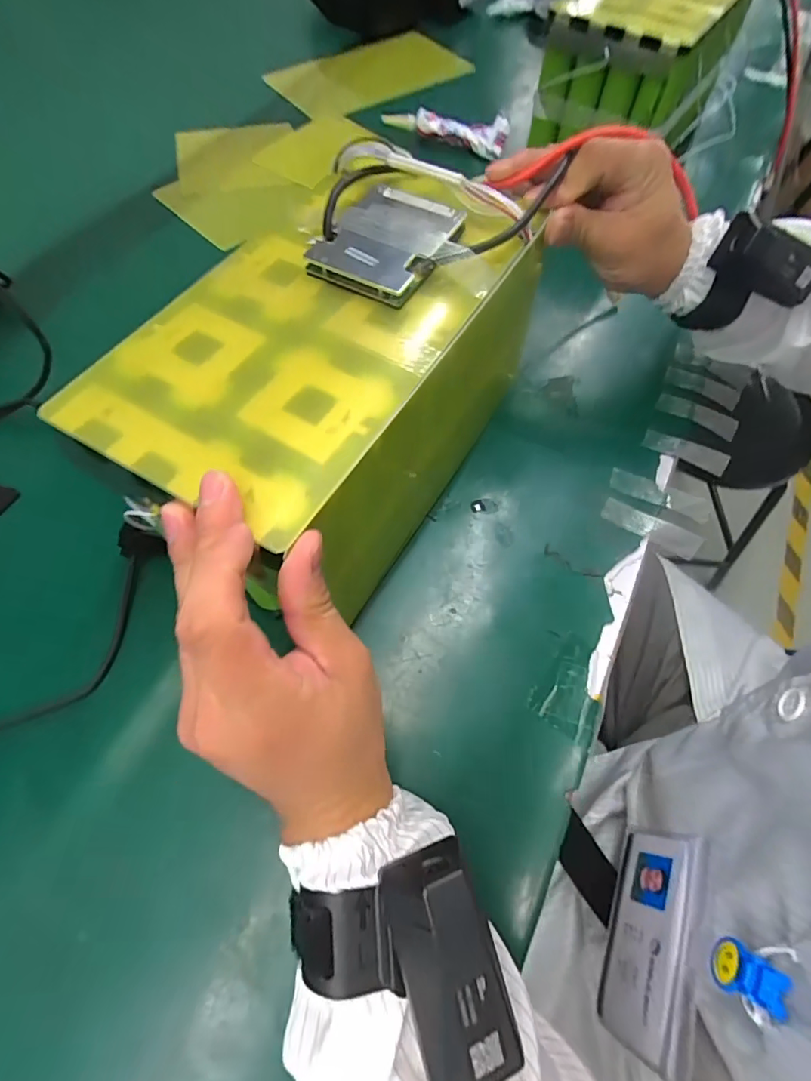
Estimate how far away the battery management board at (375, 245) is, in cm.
27.9
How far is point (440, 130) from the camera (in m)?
0.600
